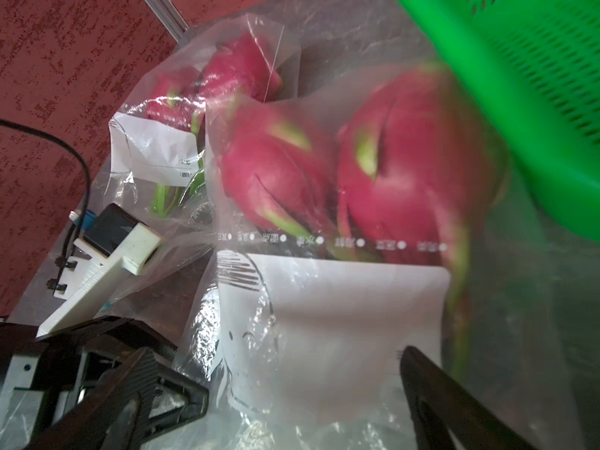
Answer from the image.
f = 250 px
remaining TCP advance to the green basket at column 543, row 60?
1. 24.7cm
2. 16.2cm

2

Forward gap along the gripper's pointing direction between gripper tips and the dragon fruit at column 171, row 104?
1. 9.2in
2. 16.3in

1

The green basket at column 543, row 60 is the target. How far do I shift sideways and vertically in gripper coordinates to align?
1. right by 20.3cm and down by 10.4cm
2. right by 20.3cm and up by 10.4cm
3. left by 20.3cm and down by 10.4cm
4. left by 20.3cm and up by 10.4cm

2

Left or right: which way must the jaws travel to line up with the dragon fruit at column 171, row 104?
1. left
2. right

1

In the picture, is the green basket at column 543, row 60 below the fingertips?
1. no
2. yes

1

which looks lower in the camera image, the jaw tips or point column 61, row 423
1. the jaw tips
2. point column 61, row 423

2

